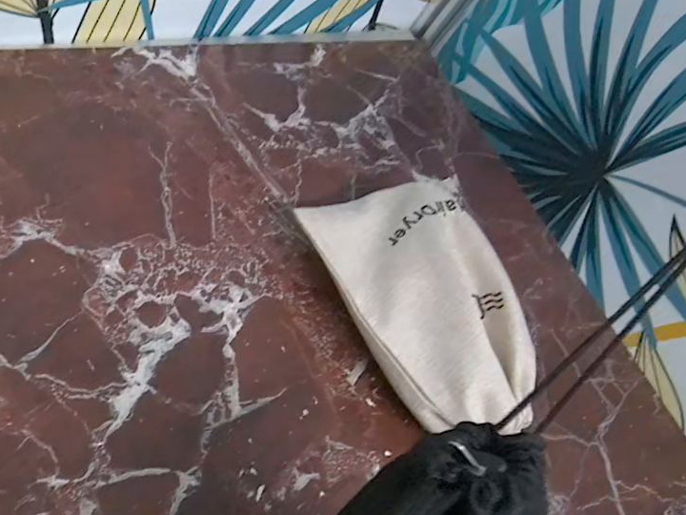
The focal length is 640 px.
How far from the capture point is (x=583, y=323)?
77.0cm

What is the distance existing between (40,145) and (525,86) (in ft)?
2.015

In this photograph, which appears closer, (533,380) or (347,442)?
(347,442)

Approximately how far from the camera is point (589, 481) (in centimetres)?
64.1

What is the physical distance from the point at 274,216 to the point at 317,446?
0.202 m

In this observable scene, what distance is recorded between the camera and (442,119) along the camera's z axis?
83.3cm

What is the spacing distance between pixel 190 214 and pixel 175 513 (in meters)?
0.240

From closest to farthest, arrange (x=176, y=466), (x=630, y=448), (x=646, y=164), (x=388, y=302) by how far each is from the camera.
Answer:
(x=176, y=466) < (x=388, y=302) < (x=630, y=448) < (x=646, y=164)

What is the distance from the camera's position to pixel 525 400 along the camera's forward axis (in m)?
0.539

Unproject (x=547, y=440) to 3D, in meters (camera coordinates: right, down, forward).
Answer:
(0.173, 0.158, 0.639)

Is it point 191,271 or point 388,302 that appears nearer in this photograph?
point 191,271

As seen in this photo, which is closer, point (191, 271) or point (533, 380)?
point (191, 271)

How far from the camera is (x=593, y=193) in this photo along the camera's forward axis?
0.874 metres

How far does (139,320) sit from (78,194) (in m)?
0.111

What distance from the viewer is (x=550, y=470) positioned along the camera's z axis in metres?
0.620

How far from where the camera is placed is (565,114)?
0.882 m

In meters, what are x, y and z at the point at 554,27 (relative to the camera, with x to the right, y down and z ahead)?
(0.216, -0.234, 0.878)

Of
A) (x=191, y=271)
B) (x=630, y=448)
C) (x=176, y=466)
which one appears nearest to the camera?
(x=176, y=466)

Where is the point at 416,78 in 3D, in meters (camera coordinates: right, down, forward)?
(0.071, -0.189, 0.851)

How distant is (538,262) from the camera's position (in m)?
0.784

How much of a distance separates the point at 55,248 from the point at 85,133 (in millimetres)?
117

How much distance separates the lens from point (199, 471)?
414 millimetres

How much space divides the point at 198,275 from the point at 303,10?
38.7 cm
